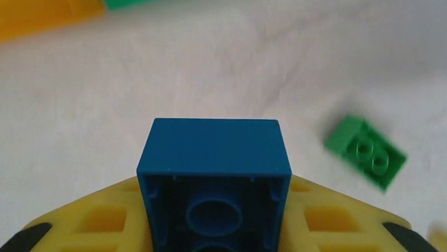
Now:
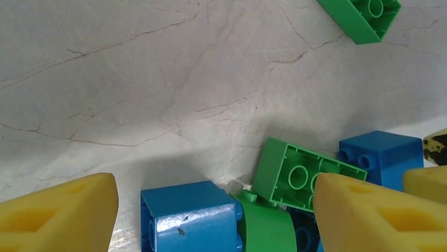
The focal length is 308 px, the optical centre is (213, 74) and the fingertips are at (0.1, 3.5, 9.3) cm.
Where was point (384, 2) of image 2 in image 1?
[390, 153]
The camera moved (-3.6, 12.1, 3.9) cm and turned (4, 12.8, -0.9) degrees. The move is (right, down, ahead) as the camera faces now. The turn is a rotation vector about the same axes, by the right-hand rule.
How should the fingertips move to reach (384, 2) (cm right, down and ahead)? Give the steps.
Same point in image 1: (390, 153)
Lens distortion: small
Corrected for the turn = (390, 153) rotated by (-4, -12.8, 0.9) degrees = (309, 170)
Disparity in y = 170 − 2 = 168 px
Pixels from centre = 170 − 74 = 96 px
Depth = (focal length × move down − pixels from centre × move ahead) / disparity = (308 × 12.1 − 96 × 3.9) / 168 = (3726.8 − 374.4) / 168 = 3352.4 / 168 = 20.0 cm
Right of the camera ≈ 11.3 cm
Down from the camera ≈ -4.7 cm
From the fingertips = (right, down, depth) − fingertips = (11.3, -4.7, 20.0) − (0.1, 3.5, 9.3) = (11.2, -8.2, 10.7) cm
If I closed now, would that point be between the fingertips? no
